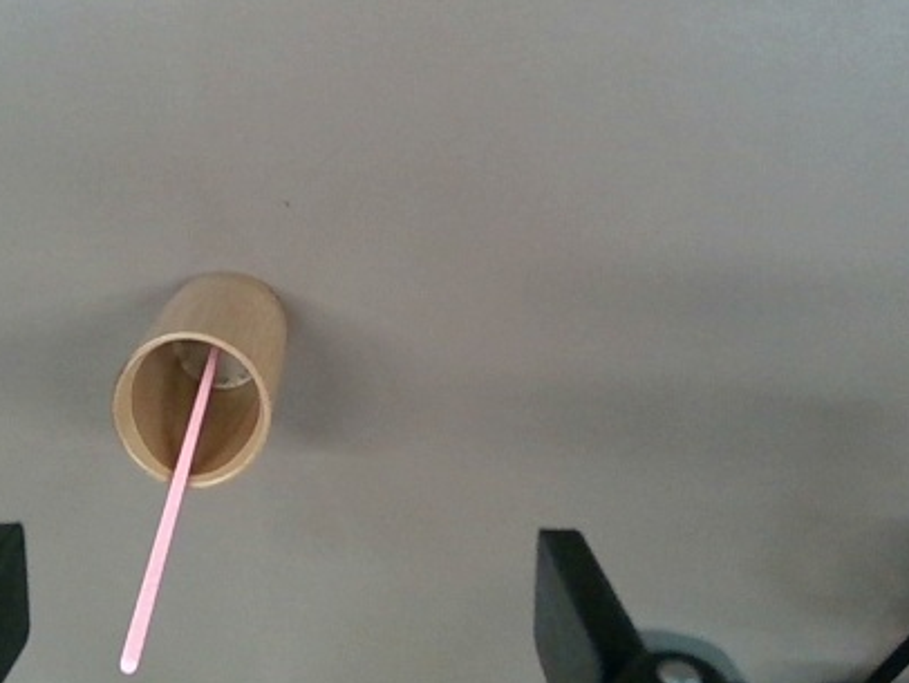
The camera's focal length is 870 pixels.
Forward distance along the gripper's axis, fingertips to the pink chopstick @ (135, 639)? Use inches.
Around 8 in

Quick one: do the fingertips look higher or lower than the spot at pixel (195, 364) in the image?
Lower

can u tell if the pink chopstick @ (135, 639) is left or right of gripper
Left

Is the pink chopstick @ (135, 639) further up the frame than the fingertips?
No

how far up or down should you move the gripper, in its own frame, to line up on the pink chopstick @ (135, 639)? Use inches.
Down: 5 in

